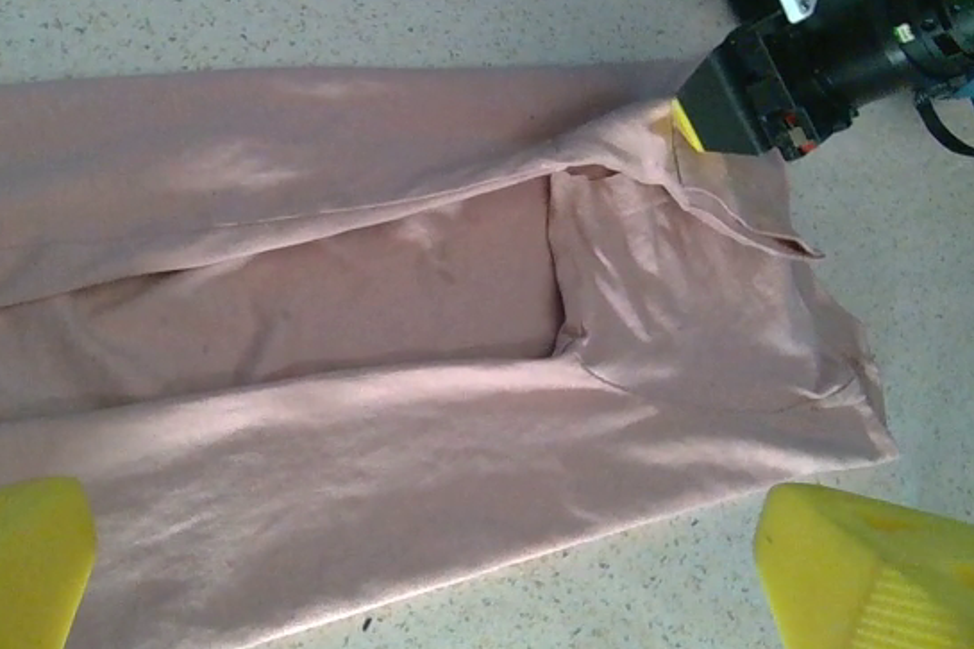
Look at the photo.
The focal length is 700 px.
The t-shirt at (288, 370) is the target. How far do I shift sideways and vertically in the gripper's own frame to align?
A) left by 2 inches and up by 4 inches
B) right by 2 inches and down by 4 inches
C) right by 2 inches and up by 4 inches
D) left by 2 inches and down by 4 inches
D

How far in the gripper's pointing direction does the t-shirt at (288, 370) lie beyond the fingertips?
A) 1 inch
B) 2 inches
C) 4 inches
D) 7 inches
D

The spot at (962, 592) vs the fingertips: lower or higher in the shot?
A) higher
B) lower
B

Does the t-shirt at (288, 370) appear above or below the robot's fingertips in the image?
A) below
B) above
B

